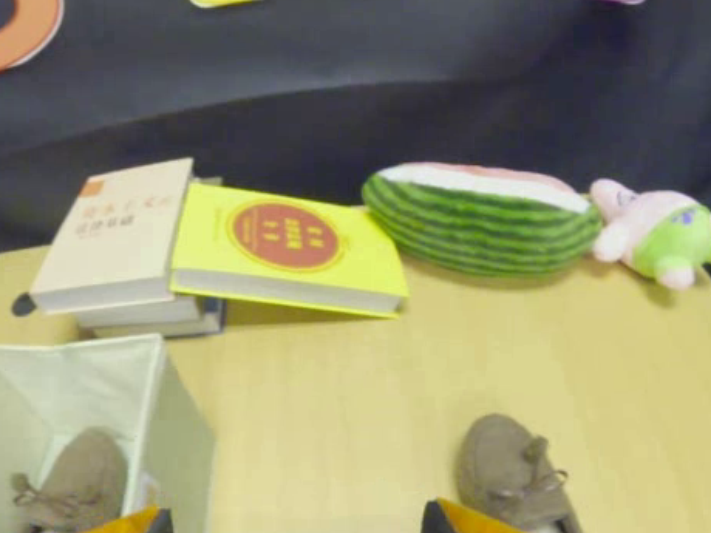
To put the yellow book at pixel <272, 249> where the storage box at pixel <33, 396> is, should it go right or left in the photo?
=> Left.
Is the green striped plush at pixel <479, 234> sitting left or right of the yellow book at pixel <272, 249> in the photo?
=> Right.
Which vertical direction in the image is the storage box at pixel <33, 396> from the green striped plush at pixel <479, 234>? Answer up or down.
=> Down.
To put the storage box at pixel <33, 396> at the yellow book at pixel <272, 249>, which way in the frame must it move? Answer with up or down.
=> Up.
